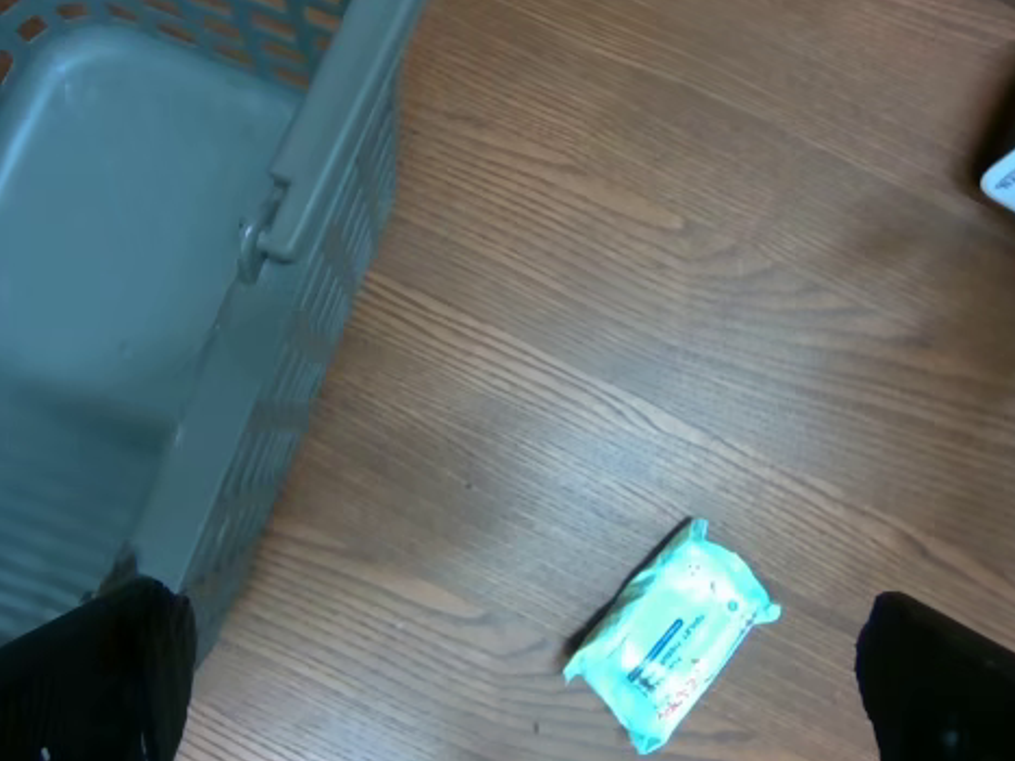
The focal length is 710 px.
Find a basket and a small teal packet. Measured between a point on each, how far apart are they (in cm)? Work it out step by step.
Basket: at (109, 142), depth ≈ 44.0 cm
Small teal packet: at (655, 653), depth ≈ 41.8 cm
Offset in the image plane ≈ 46.0 cm
Depth offset = 44.0 − 41.8 = 2.2 cm
Straight-line distance = √(offset in the image plane² + depth offset²) = √(46.0² + 2.2²) = 46.1 cm
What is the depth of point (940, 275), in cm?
48.0
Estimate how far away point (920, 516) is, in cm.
46.3
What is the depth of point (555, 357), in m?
0.456
